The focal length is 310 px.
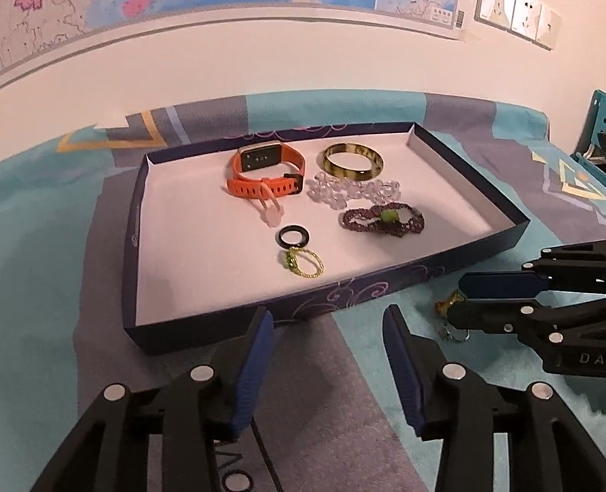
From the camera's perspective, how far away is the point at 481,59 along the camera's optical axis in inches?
14.45

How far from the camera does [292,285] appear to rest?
194 millimetres

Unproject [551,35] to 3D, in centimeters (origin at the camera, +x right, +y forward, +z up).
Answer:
(48.0, 34.1, 41.5)

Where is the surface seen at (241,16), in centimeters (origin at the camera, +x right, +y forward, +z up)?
(-7.3, 26.2, 24.8)

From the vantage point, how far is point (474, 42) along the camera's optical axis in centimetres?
34.4

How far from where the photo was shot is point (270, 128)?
13.59 inches

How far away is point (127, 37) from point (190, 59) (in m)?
0.08

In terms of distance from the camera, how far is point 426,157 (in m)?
0.32

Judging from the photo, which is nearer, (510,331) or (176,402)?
(176,402)

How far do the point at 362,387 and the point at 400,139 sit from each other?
0.28m

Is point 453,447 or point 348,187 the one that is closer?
point 453,447

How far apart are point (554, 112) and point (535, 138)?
6.98 inches

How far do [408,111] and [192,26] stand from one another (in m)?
0.30

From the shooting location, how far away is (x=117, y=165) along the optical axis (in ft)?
1.02

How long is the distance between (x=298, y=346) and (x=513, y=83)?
588mm

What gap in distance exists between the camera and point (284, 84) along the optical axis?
0.33 m

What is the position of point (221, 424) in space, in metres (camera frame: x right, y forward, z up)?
(-0.021, 0.066, -0.045)

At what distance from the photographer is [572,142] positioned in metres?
0.59

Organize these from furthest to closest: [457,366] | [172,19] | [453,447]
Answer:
[172,19]
[457,366]
[453,447]

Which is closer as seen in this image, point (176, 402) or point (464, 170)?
point (176, 402)

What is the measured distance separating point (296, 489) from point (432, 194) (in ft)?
0.86

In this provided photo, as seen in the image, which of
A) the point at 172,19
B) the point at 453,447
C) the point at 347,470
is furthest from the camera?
the point at 172,19

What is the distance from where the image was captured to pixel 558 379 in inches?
5.42
